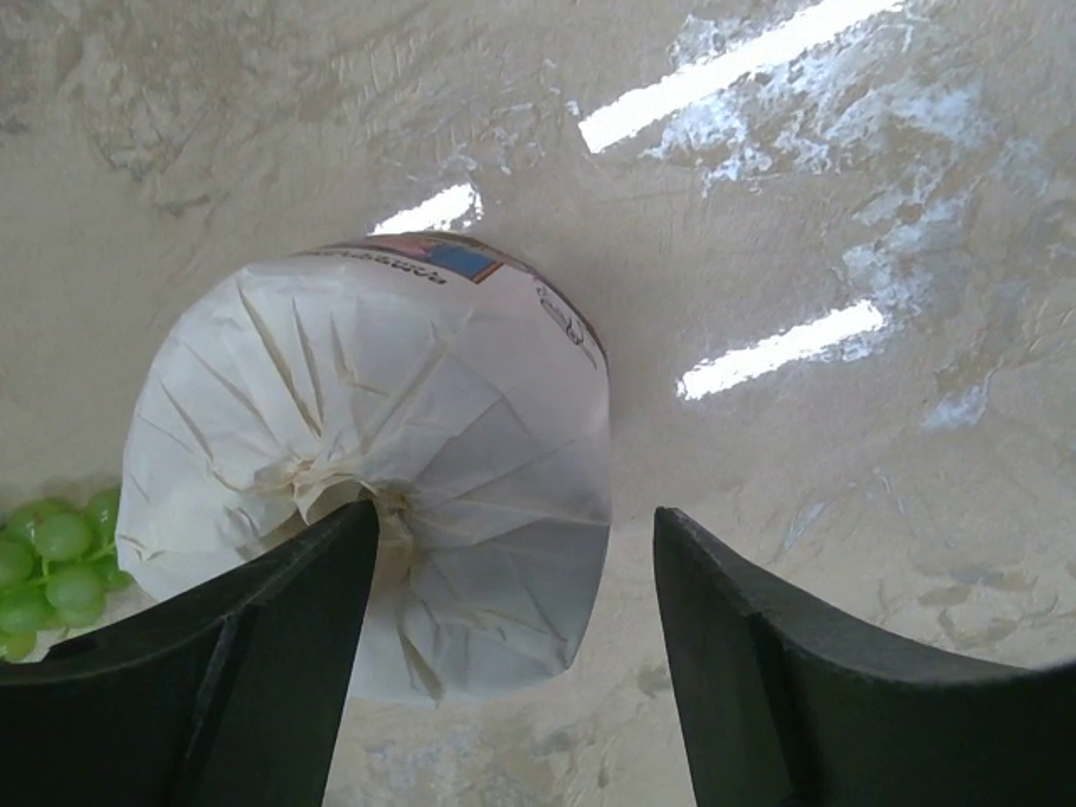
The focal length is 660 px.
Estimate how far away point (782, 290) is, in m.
0.230
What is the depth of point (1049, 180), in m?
0.212
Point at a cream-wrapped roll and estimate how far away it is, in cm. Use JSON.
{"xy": [412, 374], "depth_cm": 13.3}
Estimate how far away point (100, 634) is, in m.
0.076
